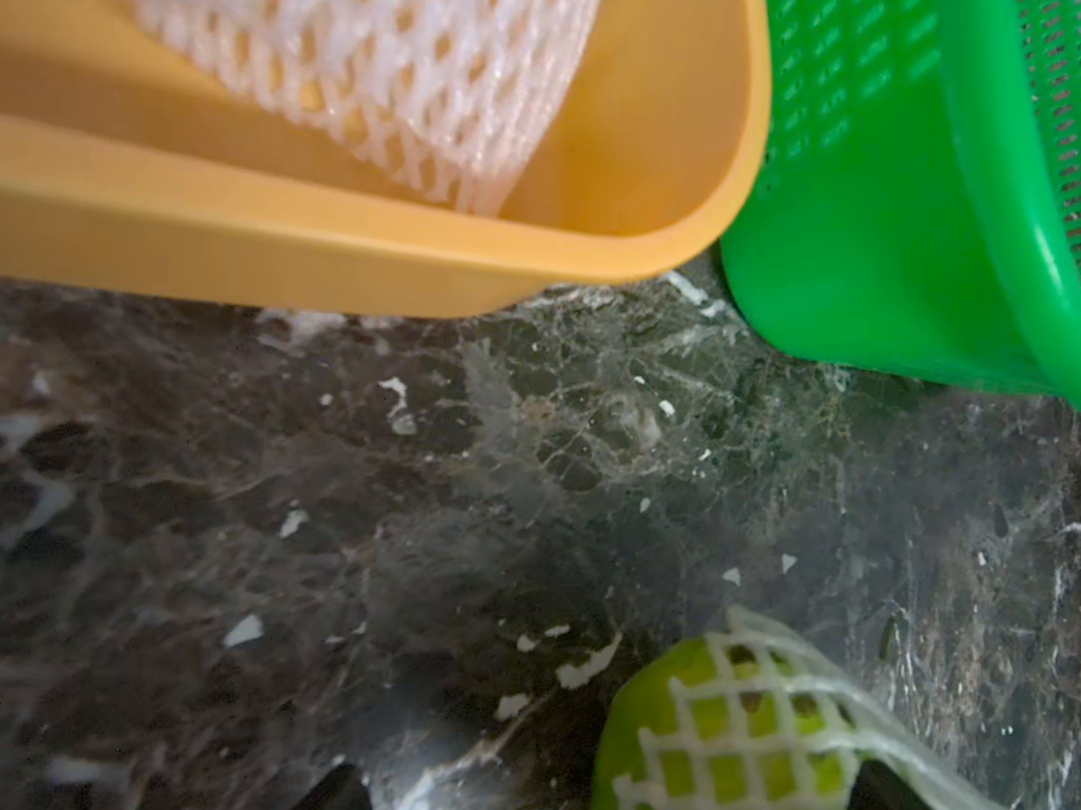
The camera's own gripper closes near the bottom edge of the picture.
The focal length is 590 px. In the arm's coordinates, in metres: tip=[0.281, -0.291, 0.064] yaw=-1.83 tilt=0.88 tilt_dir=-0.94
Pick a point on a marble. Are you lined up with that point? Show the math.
Marble: pixel (177, 552)
Spot straight below the gripper: (473, 728)
Offset right in the image ≈ -0.058 m
Offset up in the image ≈ 0.036 m
Image right, in the arm's axes = (cos(yaw), sin(yaw)) = (cos(-1.83), sin(-1.83)) = (-0.256, -0.967)
Image up, in the arm's axes = (-sin(yaw), cos(yaw)) = (0.967, -0.256)
Move = offset right · image right + offset up · image up = -0.058 · (-0.256, -0.967) + 0.036 · (0.967, -0.256) = (0.050, 0.047) m
New position = tip + move = (0.281, -0.291) + (0.050, 0.047) = (0.331, -0.244) m
Length of the move = √(0.050² + 0.047²) = 0.069 m
Lined up (within 0.02 m)? 0.069 ≥ 0.02, so no
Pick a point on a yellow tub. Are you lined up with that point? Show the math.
Yellow tub: pixel (2, 136)
Spot straight below the gripper: (473, 728)
Offset right in the image ≈ -0.075 m
Offset up in the image ≈ 0.067 m
Image right, in the arm's axes = (cos(yaw), sin(yaw)) = (cos(-1.83), sin(-1.83)) = (-0.256, -0.967)
Image up, in the arm's axes = (-sin(yaw), cos(yaw)) = (0.967, -0.256)
Move = offset right · image right + offset up · image up = -0.075 · (-0.256, -0.967) + 0.067 · (0.967, -0.256) = (0.084, 0.055) m
New position = tip + move = (0.281, -0.291) + (0.084, 0.055) = (0.365, -0.236) m
Length of the move = √(0.084² + 0.055²) = 0.100 m
Lined up (within 0.02 m)? 0.100 ≥ 0.02, so no
